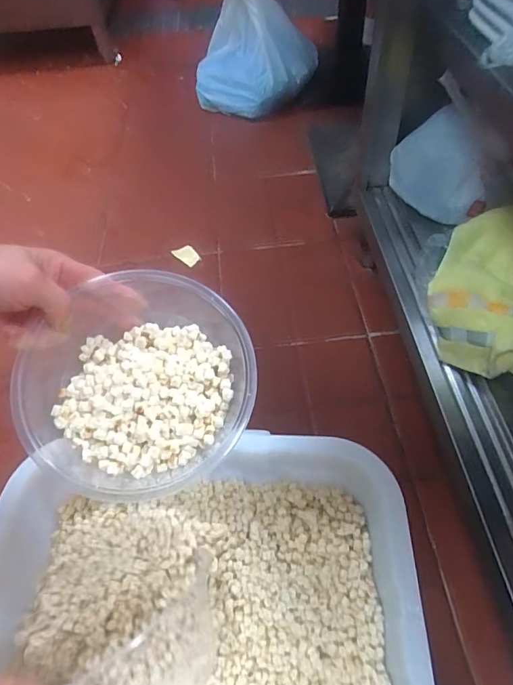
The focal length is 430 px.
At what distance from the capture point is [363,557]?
43.4cm

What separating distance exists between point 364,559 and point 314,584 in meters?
0.056

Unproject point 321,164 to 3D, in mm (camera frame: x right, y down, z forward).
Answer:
(180, -487, 1161)

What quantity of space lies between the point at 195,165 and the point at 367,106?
57.0 cm

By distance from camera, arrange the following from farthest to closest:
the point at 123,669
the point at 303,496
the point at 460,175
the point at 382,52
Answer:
the point at 382,52, the point at 460,175, the point at 303,496, the point at 123,669

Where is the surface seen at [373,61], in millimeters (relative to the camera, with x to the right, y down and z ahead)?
(274, -653, 980)

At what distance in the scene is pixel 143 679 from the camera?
0.355 metres

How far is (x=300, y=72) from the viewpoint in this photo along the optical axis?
4.689ft

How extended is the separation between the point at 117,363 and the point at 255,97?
1.269 metres

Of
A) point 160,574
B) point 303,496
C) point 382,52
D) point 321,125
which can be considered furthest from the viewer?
point 321,125

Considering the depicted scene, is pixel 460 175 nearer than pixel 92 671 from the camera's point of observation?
No

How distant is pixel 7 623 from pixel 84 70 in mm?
1914

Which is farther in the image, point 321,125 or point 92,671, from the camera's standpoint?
point 321,125

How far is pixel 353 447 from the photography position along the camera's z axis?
1.369 feet

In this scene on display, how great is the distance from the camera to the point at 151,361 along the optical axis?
34.8 centimetres

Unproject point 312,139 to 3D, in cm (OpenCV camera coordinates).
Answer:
(16.2, -58.4, 122.1)

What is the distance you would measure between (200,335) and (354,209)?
0.831 meters

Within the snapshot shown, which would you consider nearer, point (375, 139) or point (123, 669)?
point (123, 669)

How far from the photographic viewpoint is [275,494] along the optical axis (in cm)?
47.9

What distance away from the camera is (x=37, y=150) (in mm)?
1503

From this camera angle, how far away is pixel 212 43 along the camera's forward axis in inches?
56.49

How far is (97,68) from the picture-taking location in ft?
5.396

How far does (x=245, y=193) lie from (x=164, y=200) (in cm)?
27.0
